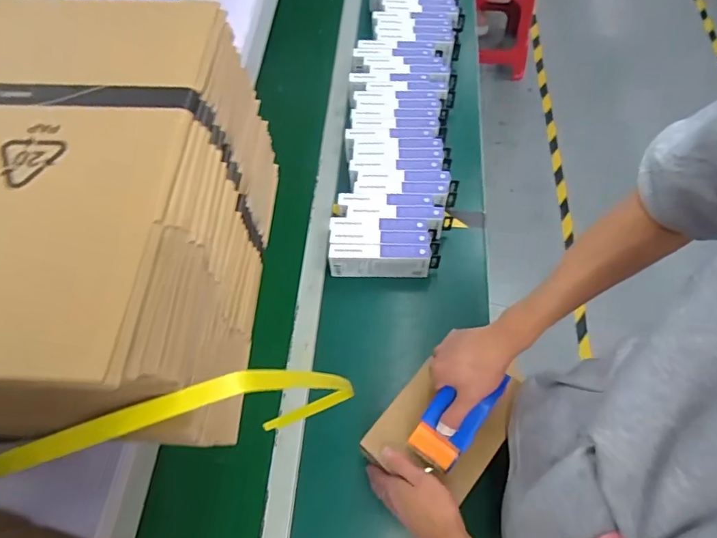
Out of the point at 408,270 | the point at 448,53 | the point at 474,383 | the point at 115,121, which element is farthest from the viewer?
the point at 448,53

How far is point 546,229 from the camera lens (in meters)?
1.85

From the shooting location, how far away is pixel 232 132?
33.4 centimetres

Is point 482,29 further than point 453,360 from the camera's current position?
Yes

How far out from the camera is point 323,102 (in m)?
1.23

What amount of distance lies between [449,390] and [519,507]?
0.459 ft

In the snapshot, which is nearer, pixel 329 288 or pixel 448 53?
pixel 329 288

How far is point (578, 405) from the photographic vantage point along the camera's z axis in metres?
0.48

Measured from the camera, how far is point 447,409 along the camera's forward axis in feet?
1.78

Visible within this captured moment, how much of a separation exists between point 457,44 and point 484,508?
985 mm

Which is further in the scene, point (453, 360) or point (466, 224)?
point (466, 224)

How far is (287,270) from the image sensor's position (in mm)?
1225

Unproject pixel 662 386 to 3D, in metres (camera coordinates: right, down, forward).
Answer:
(0.218, 0.084, 0.329)

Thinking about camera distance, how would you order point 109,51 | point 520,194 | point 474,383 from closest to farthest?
point 109,51
point 474,383
point 520,194

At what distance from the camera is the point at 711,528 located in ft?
1.03

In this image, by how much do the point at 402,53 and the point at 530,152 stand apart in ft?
3.81

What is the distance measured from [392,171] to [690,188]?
1.890ft

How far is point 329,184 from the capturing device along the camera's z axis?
3.247 feet

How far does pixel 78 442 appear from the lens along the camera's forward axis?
0.22 m

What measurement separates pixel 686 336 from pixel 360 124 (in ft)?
2.49

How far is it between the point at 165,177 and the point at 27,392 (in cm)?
11.9

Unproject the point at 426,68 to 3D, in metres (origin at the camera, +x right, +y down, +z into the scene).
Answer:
(0.153, -0.440, 1.024)

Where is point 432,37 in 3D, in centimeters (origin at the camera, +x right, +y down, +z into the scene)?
(17.3, -53.5, 107.4)
